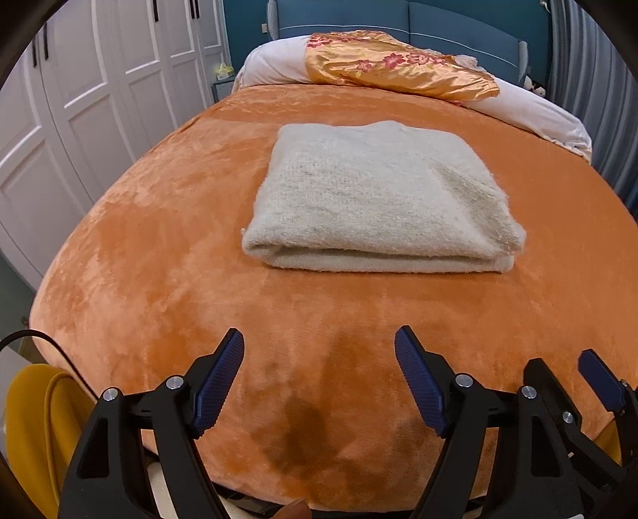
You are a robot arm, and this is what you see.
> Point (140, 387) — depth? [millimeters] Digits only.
141
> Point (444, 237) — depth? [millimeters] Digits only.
163
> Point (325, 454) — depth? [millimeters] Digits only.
119
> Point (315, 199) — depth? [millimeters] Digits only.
171
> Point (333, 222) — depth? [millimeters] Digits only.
167
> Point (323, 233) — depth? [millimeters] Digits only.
169
